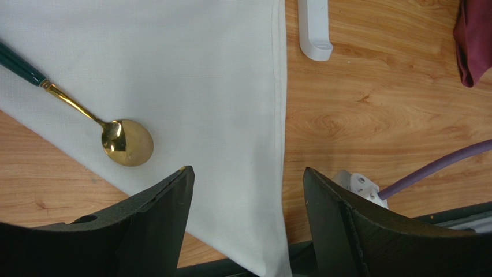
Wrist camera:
To be level with the cloth located at [171, 64], the gripper must still advance 13.0 cm.
To be level with the handle located at [12, 62], the gripper must still advance 8.5 cm.
To be level with the spoon, the gripper must still advance 5.6 cm.
The left-right offset of the cloth located at [171, 64] with respect to the end effector is 7.6 cm to the left.
Horizontally, the handle located at [12, 62] is offset from the gripper to the left.
With respect to the gripper tips, the lateral displacement of the spoon is 10.6 cm to the left.
